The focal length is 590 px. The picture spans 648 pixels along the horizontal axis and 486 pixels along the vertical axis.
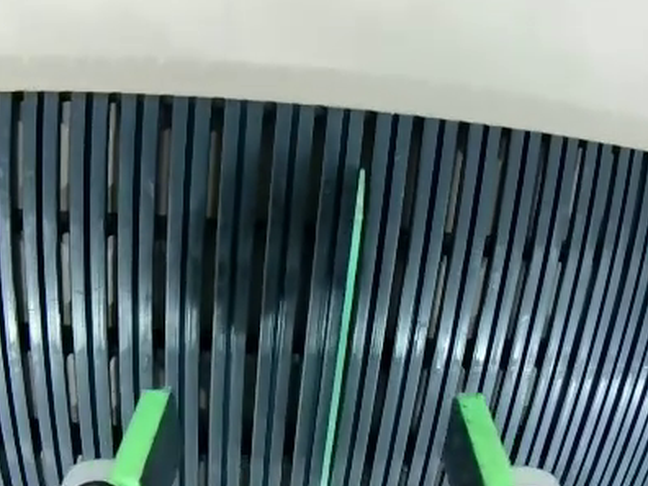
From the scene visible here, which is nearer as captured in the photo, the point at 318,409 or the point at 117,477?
the point at 117,477

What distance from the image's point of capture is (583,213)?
0.662ft

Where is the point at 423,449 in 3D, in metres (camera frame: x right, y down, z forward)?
(0.039, 0.081, 0.219)

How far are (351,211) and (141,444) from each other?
0.337 ft

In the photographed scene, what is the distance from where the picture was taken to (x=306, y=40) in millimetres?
193

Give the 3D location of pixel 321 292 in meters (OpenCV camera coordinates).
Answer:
(-0.001, 0.016, 0.196)

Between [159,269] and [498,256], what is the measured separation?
0.12m

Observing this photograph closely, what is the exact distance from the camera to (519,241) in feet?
0.66

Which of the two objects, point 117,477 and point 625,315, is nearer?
point 117,477

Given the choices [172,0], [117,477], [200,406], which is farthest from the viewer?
[200,406]

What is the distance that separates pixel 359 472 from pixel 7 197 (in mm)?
164

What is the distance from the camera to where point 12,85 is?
0.591 ft

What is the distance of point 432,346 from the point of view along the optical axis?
20.9cm

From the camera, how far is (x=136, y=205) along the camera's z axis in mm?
181

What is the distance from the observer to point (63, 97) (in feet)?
0.55

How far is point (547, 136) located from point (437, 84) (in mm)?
44

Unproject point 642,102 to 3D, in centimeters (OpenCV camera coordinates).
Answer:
(13.5, -6.0, 21.9)

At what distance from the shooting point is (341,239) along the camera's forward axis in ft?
0.63

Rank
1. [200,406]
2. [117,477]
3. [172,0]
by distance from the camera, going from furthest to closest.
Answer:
1. [200,406]
2. [172,0]
3. [117,477]

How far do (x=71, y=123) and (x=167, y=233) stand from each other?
0.152ft

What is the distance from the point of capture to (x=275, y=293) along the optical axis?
0.630 ft

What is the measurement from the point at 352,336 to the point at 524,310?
65 millimetres

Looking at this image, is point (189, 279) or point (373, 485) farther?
point (373, 485)
